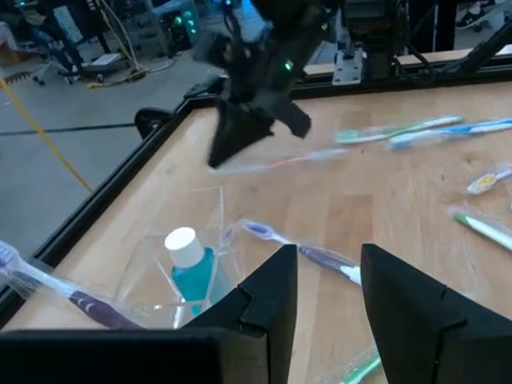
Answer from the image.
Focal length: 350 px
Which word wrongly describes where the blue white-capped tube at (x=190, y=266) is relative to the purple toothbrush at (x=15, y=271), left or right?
left
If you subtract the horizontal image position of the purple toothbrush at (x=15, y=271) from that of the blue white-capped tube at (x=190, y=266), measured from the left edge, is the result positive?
yes
